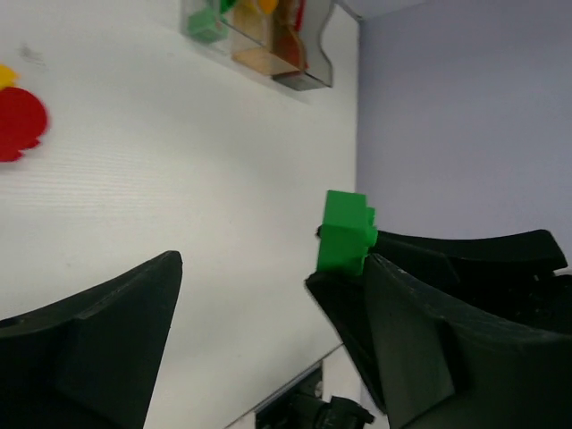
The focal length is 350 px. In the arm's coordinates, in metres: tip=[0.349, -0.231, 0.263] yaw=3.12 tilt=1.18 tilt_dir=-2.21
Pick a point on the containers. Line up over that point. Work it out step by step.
Containers: pixel (260, 40)
Spot straight below the gripper: (40, 234)
Error right in the picture ≈ 0.212 m
Error up in the picture ≈ 0.226 m
Picture right, in the arm's axes = (cos(yaw), sin(yaw)) = (cos(3.12), sin(3.12)) = (-1.000, 0.022)
Picture up, in the arm's axes = (-sin(yaw), cos(yaw)) = (-0.022, -1.000)
Move = error right * picture right + error up * picture up = 0.212 * (-1.000, 0.022) + 0.226 * (-0.022, -1.000) = (-0.217, -0.221) m
New position = tip + move = (0.349, -0.231) + (-0.217, -0.221) = (0.132, -0.452) m
Length of the move = sqrt((-0.217)^2 + (-0.221)^2) = 0.310 m
Lined up to begin with (within 0.02 m)? 0.310 >= 0.02, so no
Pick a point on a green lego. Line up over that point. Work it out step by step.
Green lego: pixel (348, 232)
Spot straight below the gripper: (40, 234)
Error right in the picture ≈ 0.015 m
Error up in the picture ≈ 0.011 m
Picture right, in the arm's axes = (cos(yaw), sin(yaw)) = (cos(3.12), sin(3.12)) = (-1.000, 0.022)
Picture up, in the arm's axes = (-sin(yaw), cos(yaw)) = (-0.022, -1.000)
Move = error right * picture right + error up * picture up = 0.015 * (-1.000, 0.022) + 0.011 * (-0.022, -1.000) = (-0.015, -0.011) m
New position = tip + move = (0.349, -0.231) + (-0.015, -0.011) = (0.334, -0.242) m
Length of the move = sqrt((-0.015)^2 + (-0.011)^2) = 0.019 m
Lined up to begin with (within 0.02 m)? 0.019 < 0.02, so yes
